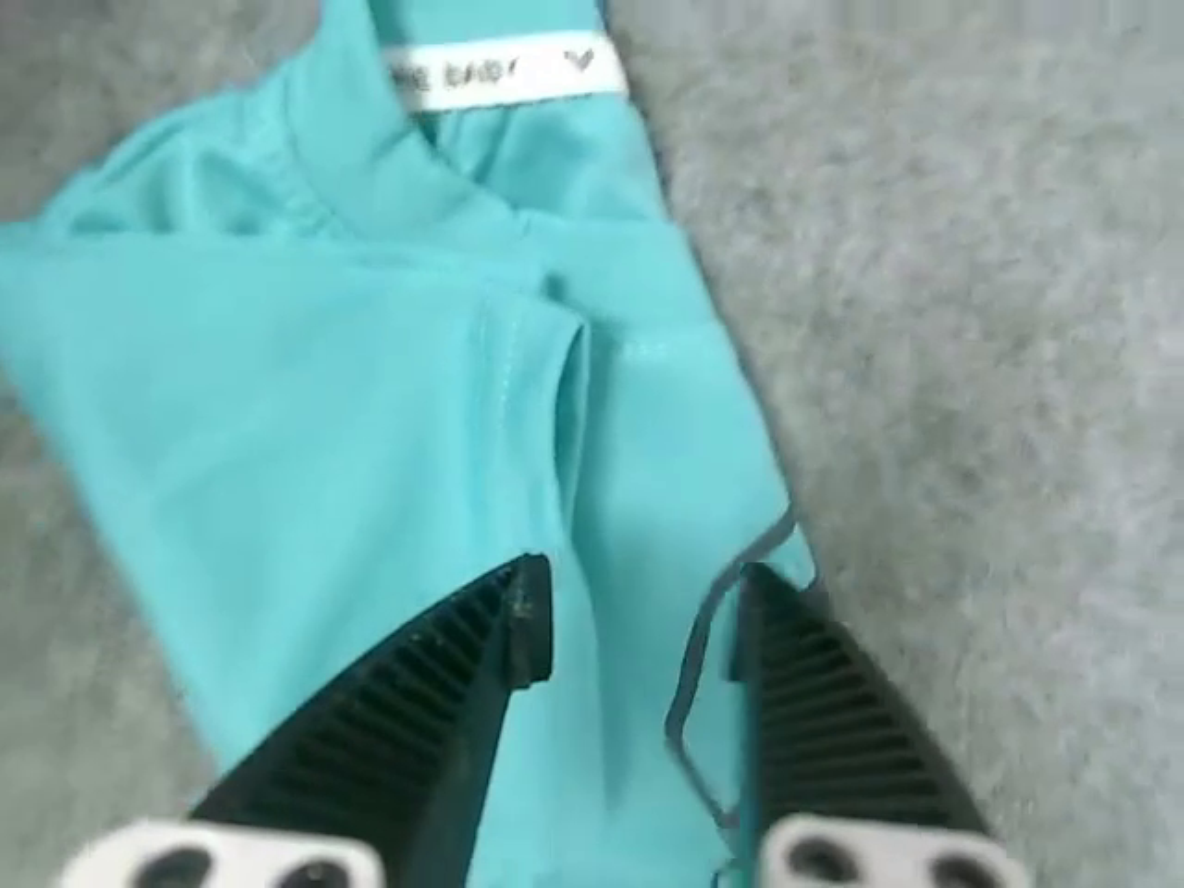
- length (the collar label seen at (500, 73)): 4 centimetres.
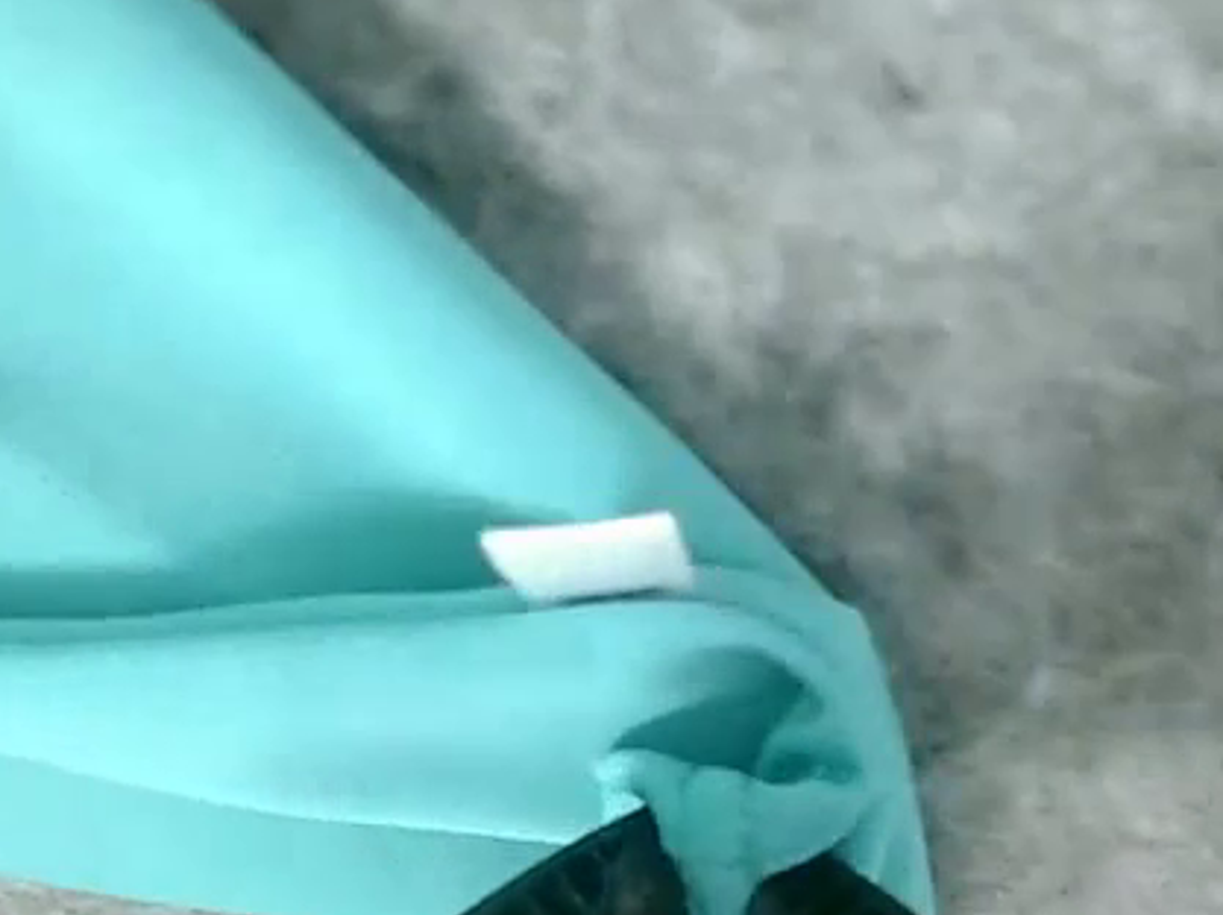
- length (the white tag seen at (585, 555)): 2 centimetres.
